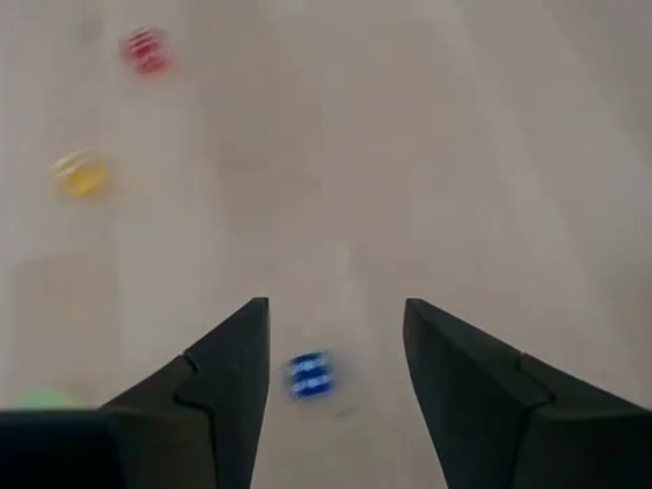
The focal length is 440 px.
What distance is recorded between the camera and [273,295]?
175 mm

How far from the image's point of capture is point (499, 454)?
0.226ft

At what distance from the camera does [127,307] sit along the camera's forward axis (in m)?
0.171

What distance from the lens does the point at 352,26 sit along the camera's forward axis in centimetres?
22.6

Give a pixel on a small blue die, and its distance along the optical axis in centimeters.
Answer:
(307,376), 15.8 centimeters

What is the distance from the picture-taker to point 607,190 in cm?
19.6

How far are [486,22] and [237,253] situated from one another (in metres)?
0.174

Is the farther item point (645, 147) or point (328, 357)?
point (645, 147)

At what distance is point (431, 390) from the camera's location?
0.092 meters

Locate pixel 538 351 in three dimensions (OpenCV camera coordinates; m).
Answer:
(0.080, 0.040, 0.171)

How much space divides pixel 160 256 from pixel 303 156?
7.5cm

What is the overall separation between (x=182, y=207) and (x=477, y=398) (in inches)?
5.84

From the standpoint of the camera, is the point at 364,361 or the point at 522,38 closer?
the point at 364,361

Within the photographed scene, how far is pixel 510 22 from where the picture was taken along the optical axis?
0.754ft

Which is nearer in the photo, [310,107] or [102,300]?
[102,300]

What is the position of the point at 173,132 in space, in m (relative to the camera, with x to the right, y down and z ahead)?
(-0.071, -0.052, 0.201)

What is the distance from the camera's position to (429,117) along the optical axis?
207 millimetres

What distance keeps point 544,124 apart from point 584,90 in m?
0.030
